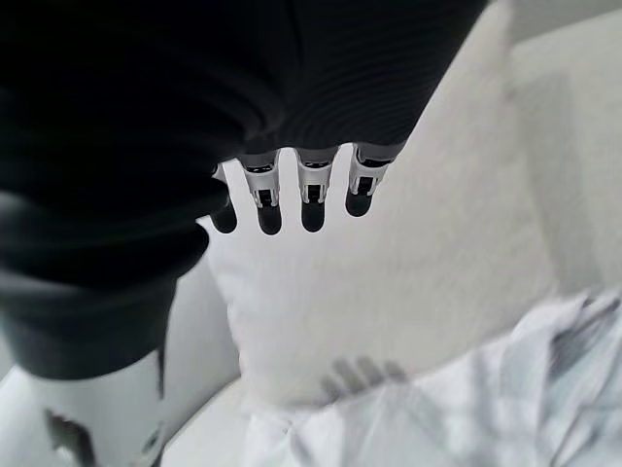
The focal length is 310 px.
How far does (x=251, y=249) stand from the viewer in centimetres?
34.4

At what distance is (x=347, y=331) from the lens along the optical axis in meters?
0.299

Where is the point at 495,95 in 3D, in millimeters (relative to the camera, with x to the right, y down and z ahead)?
(153, -118, 238)

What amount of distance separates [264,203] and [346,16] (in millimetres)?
111

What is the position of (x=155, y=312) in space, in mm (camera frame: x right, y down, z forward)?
(-30, 14, 66)

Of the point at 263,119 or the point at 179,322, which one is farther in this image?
the point at 179,322

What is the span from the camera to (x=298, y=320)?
1.117 feet

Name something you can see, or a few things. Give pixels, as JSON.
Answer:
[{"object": "garment", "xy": [467, 409]}]

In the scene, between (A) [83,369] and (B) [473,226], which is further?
(B) [473,226]

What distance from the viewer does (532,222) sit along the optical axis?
250 millimetres

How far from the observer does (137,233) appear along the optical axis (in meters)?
0.055

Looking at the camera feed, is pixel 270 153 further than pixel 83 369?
Yes

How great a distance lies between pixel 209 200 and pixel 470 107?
0.837 feet

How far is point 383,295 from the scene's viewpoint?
11.68 inches

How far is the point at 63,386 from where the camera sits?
0.061m

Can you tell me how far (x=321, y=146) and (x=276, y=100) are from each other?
1.15 inches

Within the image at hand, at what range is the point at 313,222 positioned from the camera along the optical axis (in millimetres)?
179

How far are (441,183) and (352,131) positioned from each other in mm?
200
